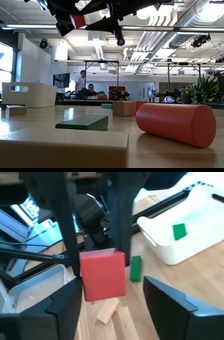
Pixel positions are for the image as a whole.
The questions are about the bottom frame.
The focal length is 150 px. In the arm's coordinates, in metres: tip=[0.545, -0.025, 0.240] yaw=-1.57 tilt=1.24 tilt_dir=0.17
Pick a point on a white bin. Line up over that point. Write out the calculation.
White bin: at (190, 227)
Spot straight below the gripper: (114, 282)
Gap right in the image ≈ 0.159 m
Gap up in the image ≈ 0.296 m
Image right, in the arm's axes = (cos(yaw), sin(yaw)) = (cos(-1.57), sin(-1.57)) = (0.001, -1.000)
Image up, in the arm's axes = (-sin(yaw), cos(yaw)) = (1.000, 0.001)
Move = gap right · image right + gap up · image up = 0.159 · (0.001, -1.000) + 0.296 · (1.000, 0.001) = (0.296, -0.159) m
Target = tip + move = (0.545, -0.025) + (0.296, -0.159) = (0.841, -0.184) m
Distance to move = √(0.296² + (-0.159)²) = 0.336 m
Lined up to begin with (within 0.02 m)? 0.336 ≥ 0.02, so no
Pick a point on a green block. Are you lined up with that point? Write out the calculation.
Green block: at (179, 231)
Spot straight below the gripper: (114, 282)
Gap right in the image ≈ 0.123 m
Gap up in the image ≈ 0.271 m
Image right, in the arm's axes = (cos(yaw), sin(yaw)) = (cos(-1.57), sin(-1.57)) = (0.001, -1.000)
Image up, in the arm's axes = (-sin(yaw), cos(yaw)) = (1.000, 0.001)
Move = gap right · image right + gap up · image up = 0.123 · (0.001, -1.000) + 0.271 · (1.000, 0.001) = (0.271, -0.123) m
Target = tip + move = (0.545, -0.025) + (0.271, -0.123) = (0.816, -0.148) m
Distance to move = √(0.271² + (-0.123)²) = 0.298 m
Lined up (within 0.02 m)? 0.298 ≥ 0.02, so no
